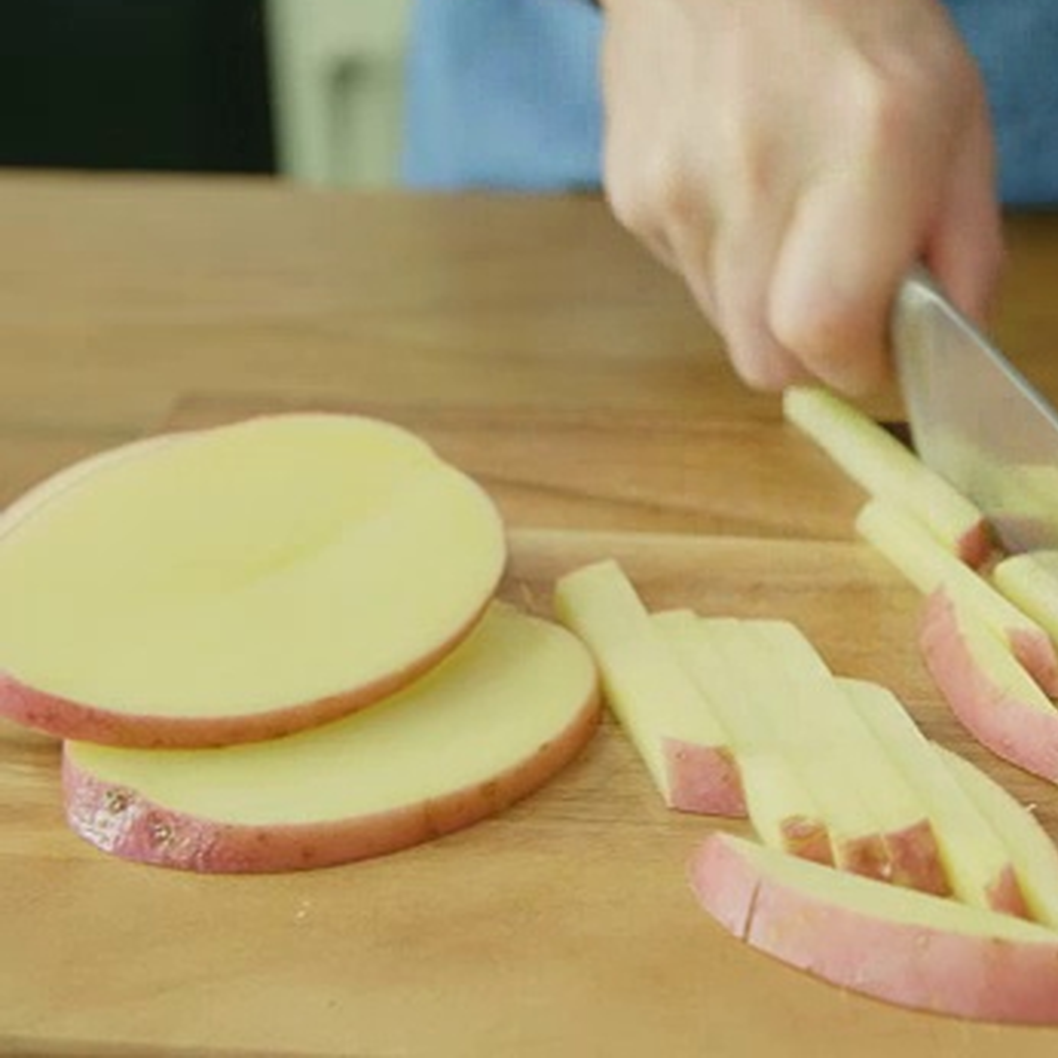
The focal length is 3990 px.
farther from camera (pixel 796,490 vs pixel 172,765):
Pixel 796,490
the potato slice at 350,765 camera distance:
0.754 meters
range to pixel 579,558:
0.848 meters
